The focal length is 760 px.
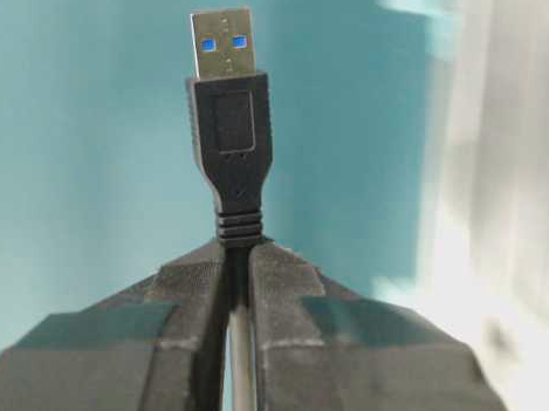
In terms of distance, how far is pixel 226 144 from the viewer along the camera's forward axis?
15.3cm

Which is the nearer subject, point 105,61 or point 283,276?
point 283,276

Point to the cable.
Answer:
(230, 139)

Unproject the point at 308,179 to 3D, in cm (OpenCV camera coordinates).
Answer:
(1.0, -0.7, 21.5)

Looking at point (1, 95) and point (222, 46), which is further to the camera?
point (1, 95)

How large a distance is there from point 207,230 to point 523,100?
0.093m

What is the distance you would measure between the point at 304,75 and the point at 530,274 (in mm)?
81

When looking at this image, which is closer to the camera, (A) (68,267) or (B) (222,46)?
(B) (222,46)

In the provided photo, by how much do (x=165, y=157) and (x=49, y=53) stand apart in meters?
0.041

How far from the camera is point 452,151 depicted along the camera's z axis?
0.198 m

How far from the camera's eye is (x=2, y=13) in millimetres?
195

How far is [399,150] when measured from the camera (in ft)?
0.693

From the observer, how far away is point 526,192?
197 millimetres

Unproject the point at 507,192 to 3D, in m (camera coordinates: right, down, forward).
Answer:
(0.061, -0.003, 0.198)

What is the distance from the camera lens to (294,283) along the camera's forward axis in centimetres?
11.6

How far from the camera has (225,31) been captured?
0.150 meters

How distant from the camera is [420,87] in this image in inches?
8.08
